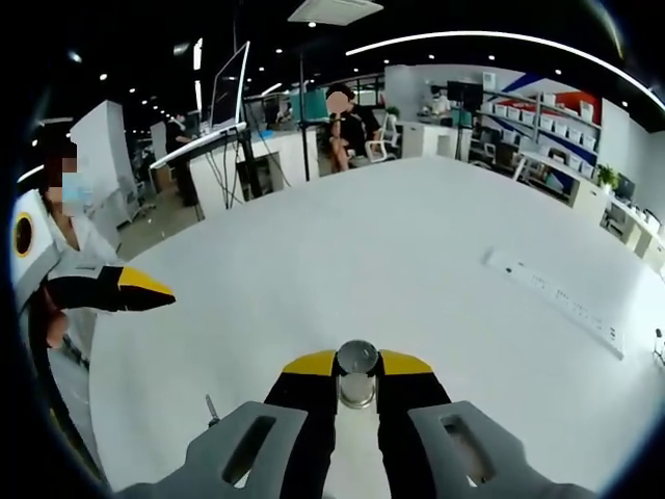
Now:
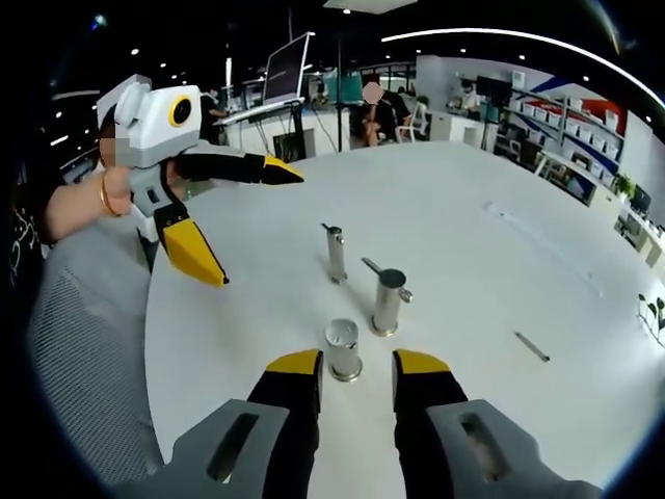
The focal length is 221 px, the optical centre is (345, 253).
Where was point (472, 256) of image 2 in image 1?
[471, 376]
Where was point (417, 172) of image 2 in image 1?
[387, 210]
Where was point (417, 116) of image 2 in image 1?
[387, 129]
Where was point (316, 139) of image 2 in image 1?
[282, 163]
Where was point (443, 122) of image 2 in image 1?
[415, 132]
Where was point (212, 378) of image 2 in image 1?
out of view
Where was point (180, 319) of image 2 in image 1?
out of view
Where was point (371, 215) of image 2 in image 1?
[314, 313]
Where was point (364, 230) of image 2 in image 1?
[300, 348]
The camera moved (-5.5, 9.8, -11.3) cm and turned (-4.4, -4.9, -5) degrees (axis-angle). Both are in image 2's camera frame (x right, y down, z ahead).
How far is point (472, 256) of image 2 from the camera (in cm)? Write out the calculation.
Match in image 1: (471, 376)
Lens distortion: too large to triangulate
Depth by eye ≈ 25.3 cm
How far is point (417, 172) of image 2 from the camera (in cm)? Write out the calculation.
Match in image 1: (387, 210)
Lens distortion: too large to triangulate
Depth by eye ≈ 48.0 cm
